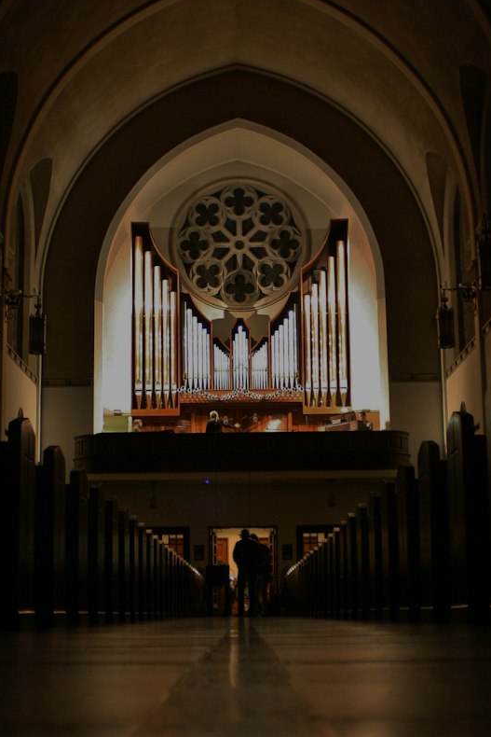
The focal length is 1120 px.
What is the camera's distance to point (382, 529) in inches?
351

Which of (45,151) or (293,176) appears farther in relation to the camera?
(293,176)

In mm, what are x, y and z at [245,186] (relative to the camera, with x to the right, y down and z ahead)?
(-3, -3755, 23467)

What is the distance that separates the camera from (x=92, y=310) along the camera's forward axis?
2040 centimetres

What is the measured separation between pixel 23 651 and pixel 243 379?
1993 centimetres

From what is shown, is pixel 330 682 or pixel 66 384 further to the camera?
pixel 66 384

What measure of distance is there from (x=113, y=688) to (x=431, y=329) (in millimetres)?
19192

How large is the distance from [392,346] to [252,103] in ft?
17.2

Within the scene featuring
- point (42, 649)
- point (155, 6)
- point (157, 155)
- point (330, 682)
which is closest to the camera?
point (330, 682)

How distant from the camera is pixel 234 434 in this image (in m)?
19.6

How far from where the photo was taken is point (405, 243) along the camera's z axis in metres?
20.4

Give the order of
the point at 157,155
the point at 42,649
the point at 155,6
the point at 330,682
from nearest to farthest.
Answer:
the point at 330,682
the point at 42,649
the point at 155,6
the point at 157,155

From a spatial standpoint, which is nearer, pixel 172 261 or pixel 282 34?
pixel 282 34

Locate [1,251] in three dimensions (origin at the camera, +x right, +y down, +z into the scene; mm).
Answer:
(-3548, -1695, 16369)

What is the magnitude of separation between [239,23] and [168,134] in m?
2.43

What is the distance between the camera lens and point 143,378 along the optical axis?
21.5 metres

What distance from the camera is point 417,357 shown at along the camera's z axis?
790 inches

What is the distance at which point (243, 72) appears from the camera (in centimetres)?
2111

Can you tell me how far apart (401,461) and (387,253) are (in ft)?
12.6

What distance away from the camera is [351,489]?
21814 millimetres

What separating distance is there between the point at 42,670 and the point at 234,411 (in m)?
19.6

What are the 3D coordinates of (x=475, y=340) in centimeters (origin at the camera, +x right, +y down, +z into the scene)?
(351, -41, 1724)

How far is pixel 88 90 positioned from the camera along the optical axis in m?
19.0
